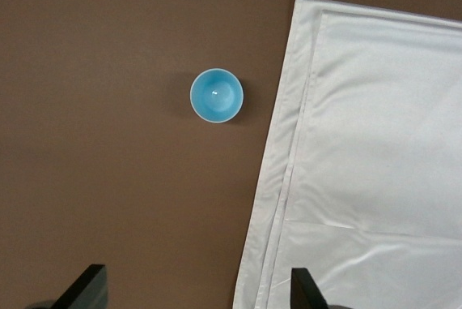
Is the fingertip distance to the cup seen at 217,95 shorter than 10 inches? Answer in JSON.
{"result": false}

